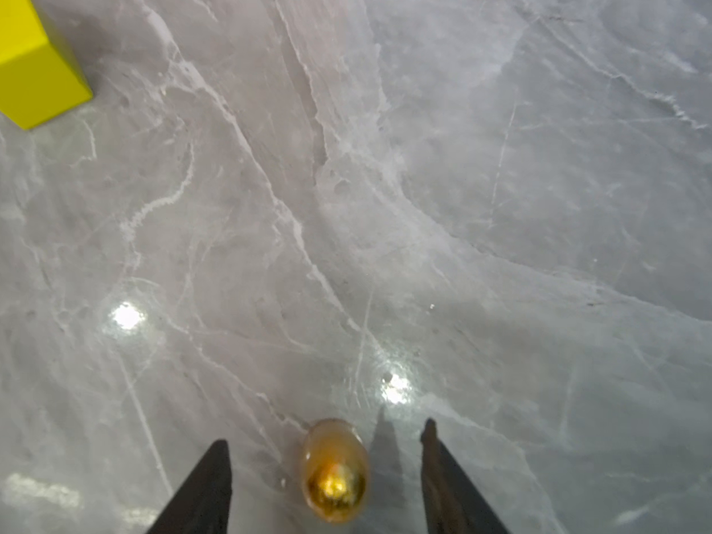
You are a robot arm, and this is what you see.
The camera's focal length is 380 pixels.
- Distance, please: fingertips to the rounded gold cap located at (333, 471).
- 0.9 cm.
